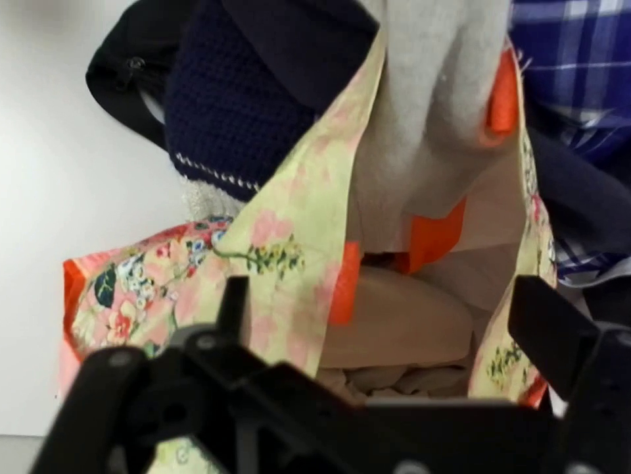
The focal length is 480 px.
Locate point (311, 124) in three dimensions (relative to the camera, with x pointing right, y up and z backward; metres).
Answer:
(-0.003, 0.073, -0.315)

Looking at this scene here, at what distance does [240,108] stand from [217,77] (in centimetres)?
2.8

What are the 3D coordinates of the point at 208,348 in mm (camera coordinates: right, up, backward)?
(-25, -26, -110)

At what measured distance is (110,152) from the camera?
0.439 metres

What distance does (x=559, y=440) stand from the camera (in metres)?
0.078

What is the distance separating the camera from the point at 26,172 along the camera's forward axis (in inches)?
17.64

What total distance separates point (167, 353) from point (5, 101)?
1.361 feet

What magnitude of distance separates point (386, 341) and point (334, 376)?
6.9 cm

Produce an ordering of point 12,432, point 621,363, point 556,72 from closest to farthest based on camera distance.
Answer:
1. point 621,363
2. point 556,72
3. point 12,432

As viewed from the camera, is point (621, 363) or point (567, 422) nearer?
point (567, 422)

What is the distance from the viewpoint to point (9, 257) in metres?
0.490

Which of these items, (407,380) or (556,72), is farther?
(407,380)

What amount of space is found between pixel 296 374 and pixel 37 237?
478 millimetres

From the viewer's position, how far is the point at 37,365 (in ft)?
1.827

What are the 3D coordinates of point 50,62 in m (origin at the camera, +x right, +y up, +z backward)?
(-0.228, 0.150, -0.403)

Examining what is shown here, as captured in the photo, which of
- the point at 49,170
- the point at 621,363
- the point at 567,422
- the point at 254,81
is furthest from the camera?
the point at 49,170

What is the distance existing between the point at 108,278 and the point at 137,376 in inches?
10.60

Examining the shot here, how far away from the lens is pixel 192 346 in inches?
4.36

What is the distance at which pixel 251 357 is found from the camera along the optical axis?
0.350 ft

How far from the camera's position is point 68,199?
1.512 feet

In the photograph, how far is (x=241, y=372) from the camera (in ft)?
0.324

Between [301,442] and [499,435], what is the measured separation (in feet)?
0.120

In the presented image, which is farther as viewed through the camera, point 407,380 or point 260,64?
point 407,380
